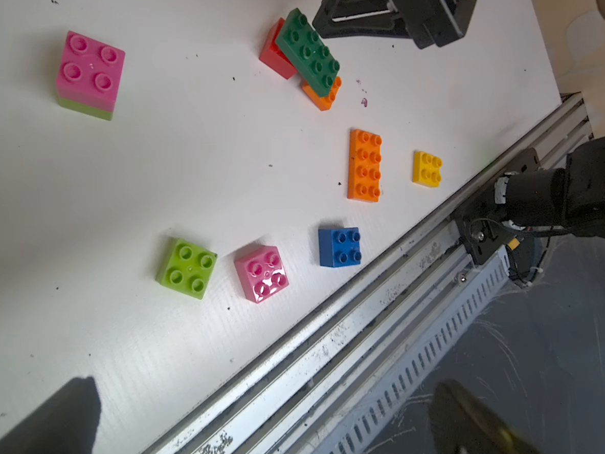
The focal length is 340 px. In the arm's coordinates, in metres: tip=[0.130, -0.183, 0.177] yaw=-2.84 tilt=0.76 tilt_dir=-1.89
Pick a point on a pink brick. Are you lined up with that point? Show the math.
Pink brick: pixel (264, 278)
Going straight down, the gripper lands at: (147, 308)
Error right in the image ≈ 0.082 m
Error up in the image ≈ 0.017 m
Image right, in the arm's axes = (cos(yaw), sin(yaw)) = (cos(-2.84), sin(-2.84)) = (-0.955, -0.297)
Image up, in the arm's axes = (-sin(yaw), cos(yaw)) = (0.297, -0.955)
Move = error right × image right + error up × image up = 0.082 × (-0.955, -0.297) + 0.017 × (0.297, -0.955) = (-0.073, -0.041) m
Goal = tip + move = (0.130, -0.183) + (-0.073, -0.041) = (0.057, -0.224) m
Length of the move = √((-0.073)² + (-0.041)²) = 0.084 m
Lined up (within 0.02 m)? 0.084 ≥ 0.02, so no
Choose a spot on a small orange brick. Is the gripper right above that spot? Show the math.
Small orange brick: pixel (366, 142)
Going straight down, the gripper lands at: (147, 308)
Error right in the image ≈ 0.194 m
Error up in the image ≈ 0.135 m
Image right, in the arm's axes = (cos(yaw), sin(yaw)) = (cos(-2.84), sin(-2.84)) = (-0.955, -0.297)
Image up, in the arm's axes = (-sin(yaw), cos(yaw)) = (0.297, -0.955)
Move = error right × image right + error up × image up = 0.194 × (-0.955, -0.297) + 0.135 × (0.297, -0.955) = (-0.145, -0.187) m
Goal = tip + move = (0.130, -0.183) + (-0.145, -0.187) = (-0.015, -0.370) m
Length of the move = √((-0.145)² + (-0.187)²) = 0.237 m
Lined up (within 0.02 m)? 0.237 ≥ 0.02, so no
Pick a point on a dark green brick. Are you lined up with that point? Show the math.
Dark green brick: pixel (298, 40)
Going straight down, the gripper lands at: (147, 308)
Error right in the image ≈ 0.103 m
Error up in the image ≈ 0.197 m
Image right, in the arm's axes = (cos(yaw), sin(yaw)) = (cos(-2.84), sin(-2.84)) = (-0.955, -0.297)
Image up, in the arm's axes = (-sin(yaw), cos(yaw)) = (0.297, -0.955)
Move = error right × image right + error up × image up = 0.103 × (-0.955, -0.297) + 0.197 × (0.297, -0.955) = (-0.040, -0.219) m
Goal = tip + move = (0.130, -0.183) + (-0.040, -0.219) = (0.090, -0.402) m
Length of the move = √((-0.040)² + (-0.219)²) = 0.223 m
Lined up (within 0.02 m)? 0.223 ≥ 0.02, so no
